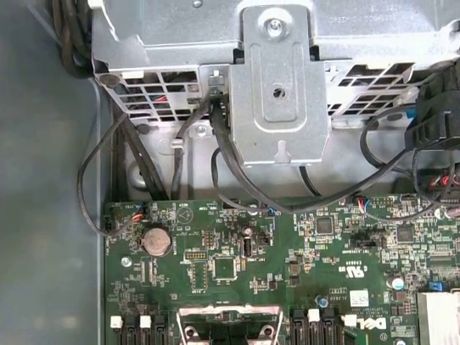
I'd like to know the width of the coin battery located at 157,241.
2.1 centimeters
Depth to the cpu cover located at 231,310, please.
24.3 centimeters
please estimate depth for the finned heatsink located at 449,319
22.8 centimeters
